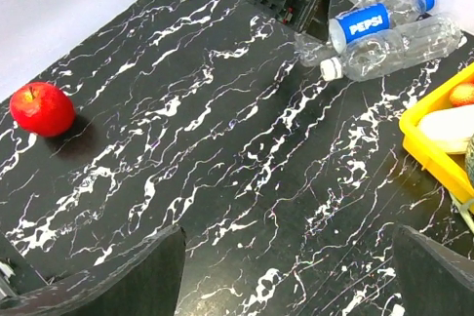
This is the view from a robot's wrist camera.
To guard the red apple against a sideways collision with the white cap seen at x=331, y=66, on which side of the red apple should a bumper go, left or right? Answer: right
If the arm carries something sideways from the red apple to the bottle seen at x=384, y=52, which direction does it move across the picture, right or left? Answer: right
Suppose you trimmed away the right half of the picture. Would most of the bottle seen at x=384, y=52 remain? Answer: no
